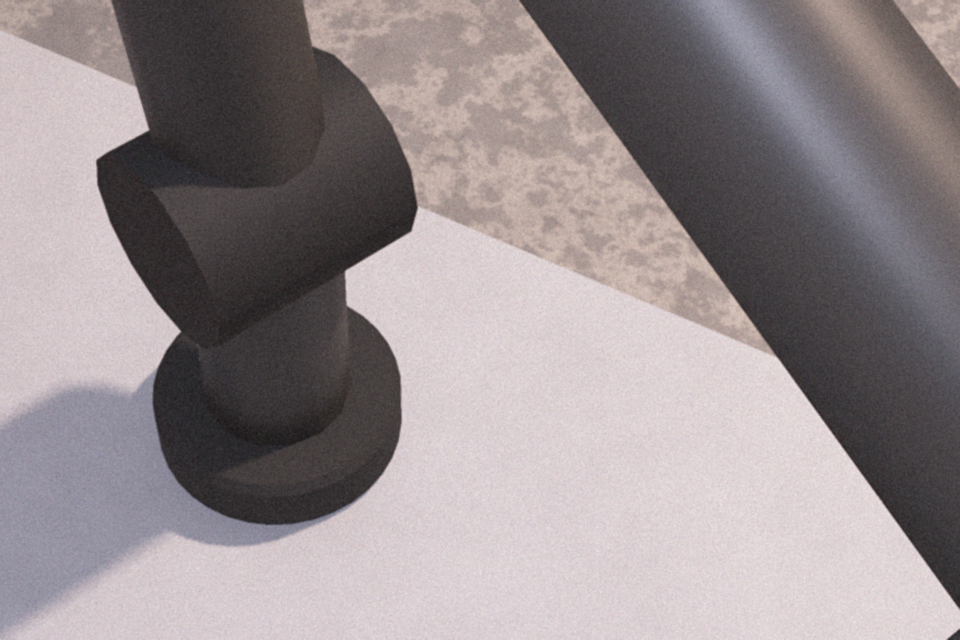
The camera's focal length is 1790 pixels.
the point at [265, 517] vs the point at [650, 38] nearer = The point at [650, 38].
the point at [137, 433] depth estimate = 900 millimeters.
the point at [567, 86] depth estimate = 2100 millimeters.
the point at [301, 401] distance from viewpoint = 833 millimeters.
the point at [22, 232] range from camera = 973 millimeters.
